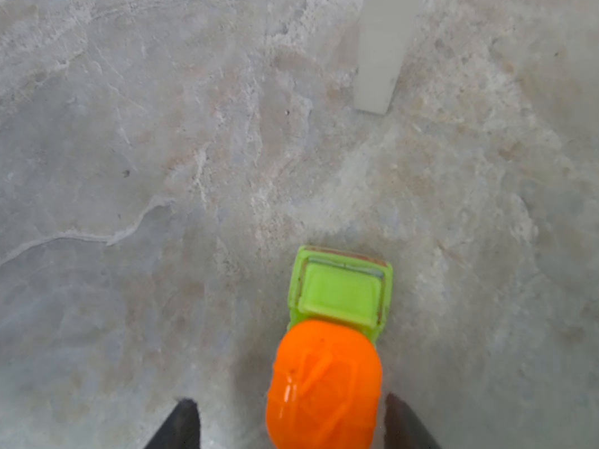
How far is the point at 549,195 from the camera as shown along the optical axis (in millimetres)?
125

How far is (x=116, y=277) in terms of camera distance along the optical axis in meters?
0.129

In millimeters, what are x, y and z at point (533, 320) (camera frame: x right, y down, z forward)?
(72, 28, 119)

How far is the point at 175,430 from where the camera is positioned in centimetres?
8.1

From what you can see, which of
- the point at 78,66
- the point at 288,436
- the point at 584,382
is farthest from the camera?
the point at 78,66

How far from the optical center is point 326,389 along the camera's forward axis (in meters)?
0.085

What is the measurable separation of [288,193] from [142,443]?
88 mm

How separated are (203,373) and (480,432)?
0.086 metres

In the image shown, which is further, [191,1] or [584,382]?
[191,1]

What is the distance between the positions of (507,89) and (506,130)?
14 mm

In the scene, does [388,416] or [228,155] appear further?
[228,155]

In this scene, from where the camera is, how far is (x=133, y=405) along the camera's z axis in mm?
123

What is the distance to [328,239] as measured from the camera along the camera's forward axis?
0.127m

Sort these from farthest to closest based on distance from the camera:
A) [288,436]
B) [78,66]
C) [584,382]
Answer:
[78,66] → [584,382] → [288,436]

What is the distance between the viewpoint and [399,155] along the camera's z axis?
12.9 centimetres

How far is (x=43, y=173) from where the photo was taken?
136mm

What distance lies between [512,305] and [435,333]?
0.085 ft

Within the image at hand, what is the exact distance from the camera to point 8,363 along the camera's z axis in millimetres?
127

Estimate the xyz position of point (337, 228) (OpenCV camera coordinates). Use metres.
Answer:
(0.012, 0.001, 0.127)

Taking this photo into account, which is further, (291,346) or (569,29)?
(569,29)

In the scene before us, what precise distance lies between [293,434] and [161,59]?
0.418 ft

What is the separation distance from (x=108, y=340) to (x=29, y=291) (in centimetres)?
3.4

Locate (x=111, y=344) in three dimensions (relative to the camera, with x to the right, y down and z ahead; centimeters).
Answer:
(-6.3, 3.7, 12.6)
